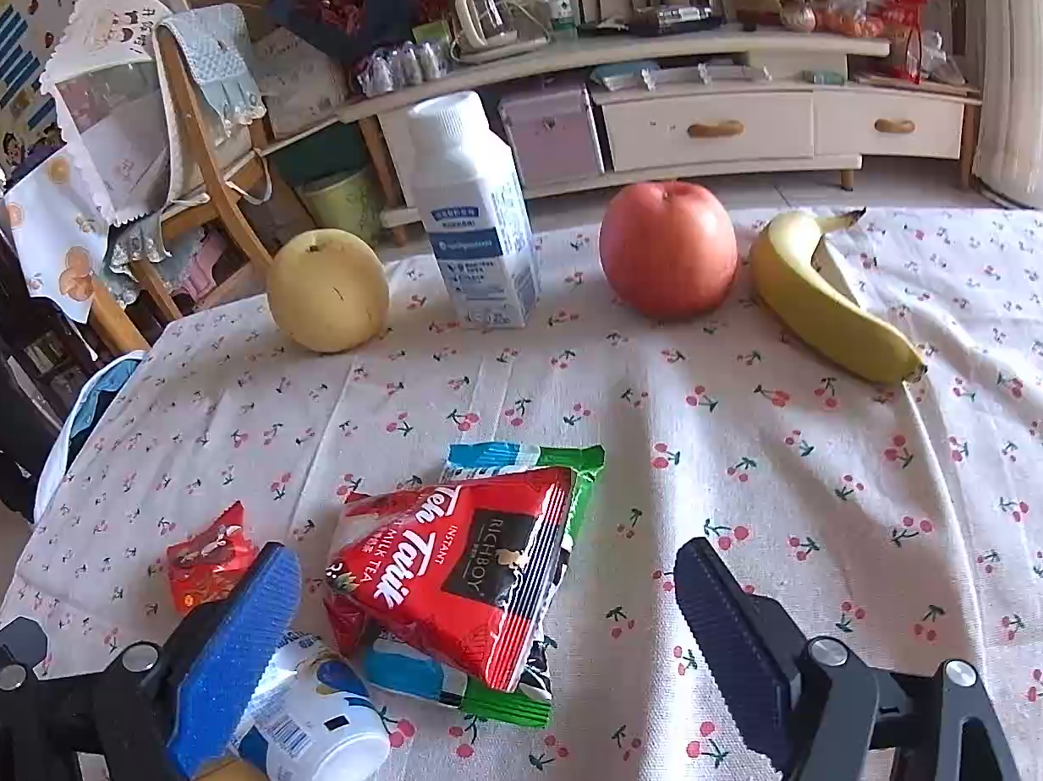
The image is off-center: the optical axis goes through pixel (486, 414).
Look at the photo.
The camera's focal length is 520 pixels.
**Question:** Output the position of the red milk-tea packet relative to the camera: x, y, z in m, axes x forward, y right, z down.
**Answer:** (0.170, -0.009, 0.054)

**Question:** Estimate the offset from the camera to the apple in m, expressed along x forward, y right, z down.
**Answer:** (0.241, 0.087, -0.080)

**Question:** With axes x forward, y right, z down, give the vector in m that goes from the camera to the banana.
**Answer:** (0.211, 0.162, -0.049)

**Question:** Compute the position of the pear relative to the camera in m. Axis convention: x forward, y right, z down.
**Answer:** (0.300, -0.099, -0.072)

**Question:** xyz of the small red snack wrapper relative to the camera, in m, axes x forward, y right, z down.
**Answer:** (0.218, -0.136, 0.073)

